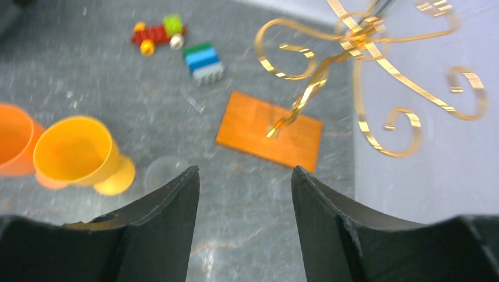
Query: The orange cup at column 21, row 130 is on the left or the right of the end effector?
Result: Left, as far as I can tell.
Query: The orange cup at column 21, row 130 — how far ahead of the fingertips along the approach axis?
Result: 15.0 centimetres in the pointing direction.
